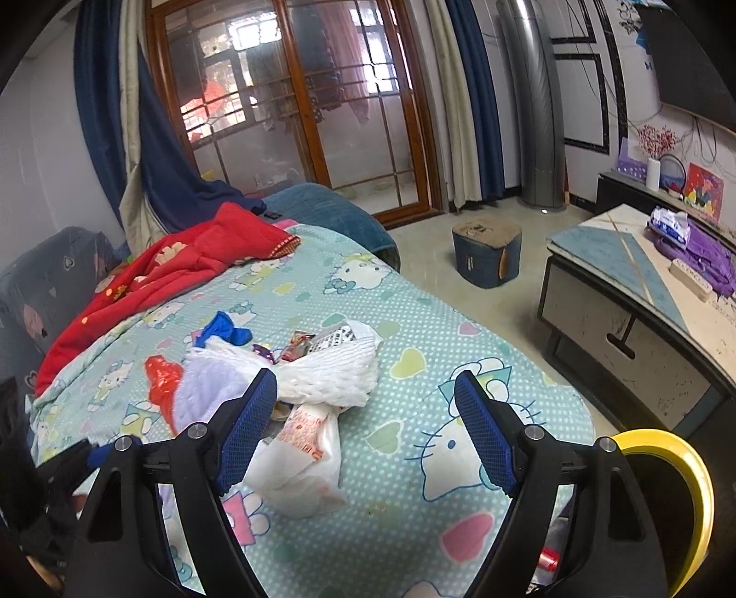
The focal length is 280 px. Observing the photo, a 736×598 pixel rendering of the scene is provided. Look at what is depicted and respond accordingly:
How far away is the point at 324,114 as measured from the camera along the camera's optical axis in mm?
1534

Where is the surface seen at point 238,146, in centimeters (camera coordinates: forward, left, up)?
(143.8, 78.9, 96.9)

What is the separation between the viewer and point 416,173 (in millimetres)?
1953

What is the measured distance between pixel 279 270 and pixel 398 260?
0.572 m

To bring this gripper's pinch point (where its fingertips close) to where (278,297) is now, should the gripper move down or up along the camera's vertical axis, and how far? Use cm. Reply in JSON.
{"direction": "up", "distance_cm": 4.3}

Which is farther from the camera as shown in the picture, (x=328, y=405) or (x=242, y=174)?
(x=242, y=174)

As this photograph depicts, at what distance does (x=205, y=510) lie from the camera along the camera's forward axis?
0.044 metres

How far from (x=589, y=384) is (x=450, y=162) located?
170.3 centimetres

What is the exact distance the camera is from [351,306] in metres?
0.347

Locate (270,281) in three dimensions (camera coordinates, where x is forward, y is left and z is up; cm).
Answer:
(44.6, 15.7, 3.3)

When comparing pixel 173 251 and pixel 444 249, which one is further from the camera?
pixel 444 249

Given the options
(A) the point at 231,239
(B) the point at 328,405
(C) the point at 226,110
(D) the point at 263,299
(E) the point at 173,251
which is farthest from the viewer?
(C) the point at 226,110

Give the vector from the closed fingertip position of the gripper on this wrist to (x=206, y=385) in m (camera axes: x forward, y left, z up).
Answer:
(0.012, 0.094, -0.012)

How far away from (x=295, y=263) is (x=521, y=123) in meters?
2.138

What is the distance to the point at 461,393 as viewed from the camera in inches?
4.23

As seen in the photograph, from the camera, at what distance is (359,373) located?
0.500 feet

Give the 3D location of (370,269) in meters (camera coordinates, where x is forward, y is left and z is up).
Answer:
(0.403, -0.006, 0.047)

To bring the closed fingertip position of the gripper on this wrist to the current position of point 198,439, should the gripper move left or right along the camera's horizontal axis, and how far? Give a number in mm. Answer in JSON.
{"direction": "left", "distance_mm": 51}

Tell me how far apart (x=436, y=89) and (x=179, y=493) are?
2128mm

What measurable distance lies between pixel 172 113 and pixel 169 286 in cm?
148.2

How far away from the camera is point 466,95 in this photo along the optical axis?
1403 mm

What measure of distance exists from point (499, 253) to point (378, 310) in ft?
3.157

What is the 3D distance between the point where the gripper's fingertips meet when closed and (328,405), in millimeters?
69

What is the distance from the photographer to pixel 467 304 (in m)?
1.167

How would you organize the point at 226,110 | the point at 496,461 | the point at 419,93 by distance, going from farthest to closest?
the point at 419,93 → the point at 226,110 → the point at 496,461

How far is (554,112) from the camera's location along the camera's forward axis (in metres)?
1.336

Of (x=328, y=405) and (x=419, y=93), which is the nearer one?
(x=328, y=405)
